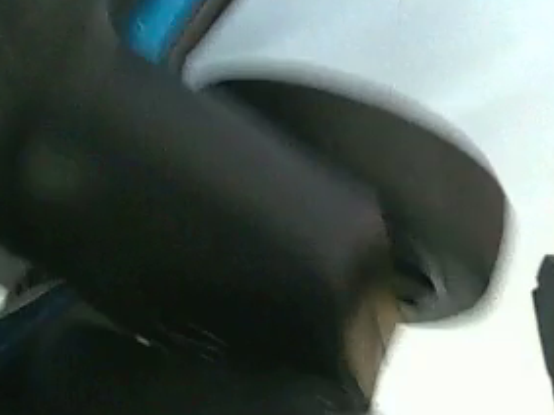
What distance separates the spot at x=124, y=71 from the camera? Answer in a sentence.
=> In this image, the depth of the spot at x=124, y=71 is roughly 9.0 centimeters.
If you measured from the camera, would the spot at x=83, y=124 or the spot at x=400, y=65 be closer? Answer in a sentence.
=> In this photo, of the spot at x=83, y=124 and the spot at x=400, y=65, the one closer to the camera is the spot at x=83, y=124.
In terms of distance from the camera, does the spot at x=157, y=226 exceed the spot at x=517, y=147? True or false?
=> False
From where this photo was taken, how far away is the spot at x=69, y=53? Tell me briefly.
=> The spot at x=69, y=53 sits 8.6 centimeters from the camera.
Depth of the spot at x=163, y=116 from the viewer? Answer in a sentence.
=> From the viewpoint of this photo, the spot at x=163, y=116 is 9.1 centimeters away.
